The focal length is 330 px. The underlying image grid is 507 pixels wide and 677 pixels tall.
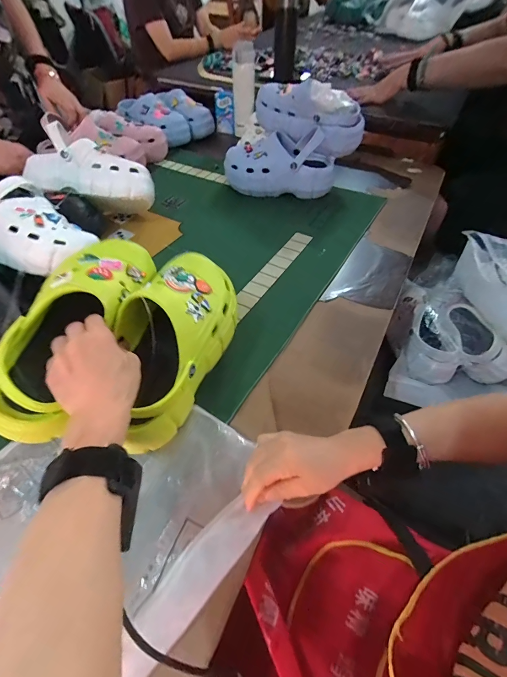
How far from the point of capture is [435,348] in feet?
2.264

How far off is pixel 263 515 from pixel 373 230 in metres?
0.990

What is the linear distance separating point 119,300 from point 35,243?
262 millimetres

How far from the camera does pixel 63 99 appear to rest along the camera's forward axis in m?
0.841

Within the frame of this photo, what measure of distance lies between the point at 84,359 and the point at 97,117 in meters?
0.886

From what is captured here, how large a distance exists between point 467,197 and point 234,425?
1.234 meters

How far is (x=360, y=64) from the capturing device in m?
1.448

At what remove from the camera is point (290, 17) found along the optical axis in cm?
97.2

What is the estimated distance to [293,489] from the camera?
13.21 inches

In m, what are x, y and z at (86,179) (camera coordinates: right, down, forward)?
(-0.340, -0.323, 0.660)

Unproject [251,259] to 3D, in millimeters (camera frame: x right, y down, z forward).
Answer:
(-4, -218, 905)

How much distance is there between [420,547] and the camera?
1.453ft

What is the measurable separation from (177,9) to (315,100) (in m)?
1.438

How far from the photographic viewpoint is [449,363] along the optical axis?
67.8 centimetres

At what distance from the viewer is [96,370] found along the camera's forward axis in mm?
285

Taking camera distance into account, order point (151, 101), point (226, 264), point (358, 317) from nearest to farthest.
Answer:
point (358, 317) < point (226, 264) < point (151, 101)

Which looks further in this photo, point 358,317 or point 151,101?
point 151,101

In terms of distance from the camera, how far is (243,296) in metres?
0.580

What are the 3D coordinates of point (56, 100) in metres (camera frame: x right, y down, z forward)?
(-0.514, -0.623, 0.851)

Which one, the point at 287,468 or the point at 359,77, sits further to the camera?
the point at 359,77

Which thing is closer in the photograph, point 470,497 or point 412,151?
point 470,497

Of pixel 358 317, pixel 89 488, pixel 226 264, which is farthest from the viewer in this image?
pixel 226 264

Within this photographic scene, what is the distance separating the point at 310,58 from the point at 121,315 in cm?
169.6
